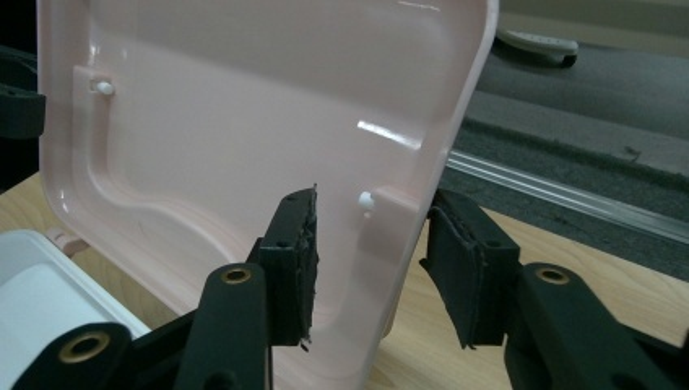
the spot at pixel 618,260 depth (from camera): 297 millimeters
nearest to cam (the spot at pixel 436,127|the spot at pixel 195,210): The spot at pixel 436,127
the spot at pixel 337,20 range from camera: 134 millimeters
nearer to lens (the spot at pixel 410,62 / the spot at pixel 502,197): The spot at pixel 410,62
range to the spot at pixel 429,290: 293 millimeters
